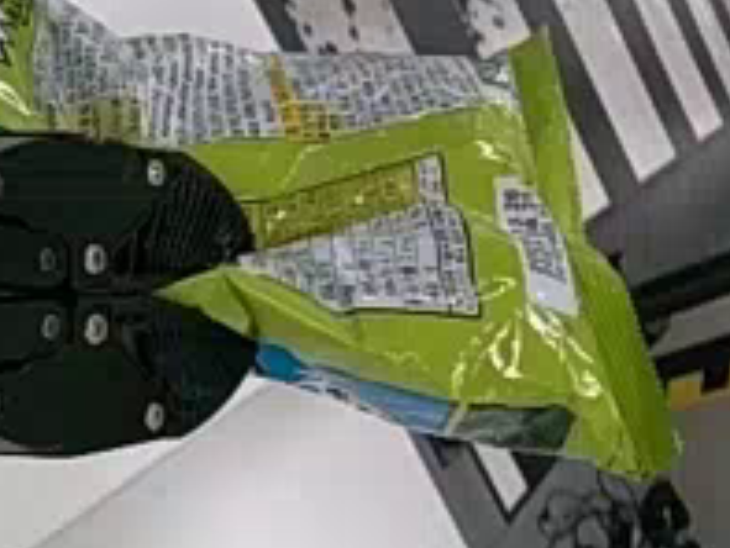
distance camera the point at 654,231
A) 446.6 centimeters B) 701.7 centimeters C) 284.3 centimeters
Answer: C) 284.3 centimeters
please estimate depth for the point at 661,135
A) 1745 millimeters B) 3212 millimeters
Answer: B) 3212 millimeters
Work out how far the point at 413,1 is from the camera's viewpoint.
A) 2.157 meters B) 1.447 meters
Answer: A) 2.157 meters
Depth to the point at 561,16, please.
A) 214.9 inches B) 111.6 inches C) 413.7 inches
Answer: B) 111.6 inches
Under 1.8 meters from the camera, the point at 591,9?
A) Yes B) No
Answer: B) No
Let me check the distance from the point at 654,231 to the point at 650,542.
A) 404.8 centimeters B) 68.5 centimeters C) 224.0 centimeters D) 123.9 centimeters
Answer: D) 123.9 centimeters
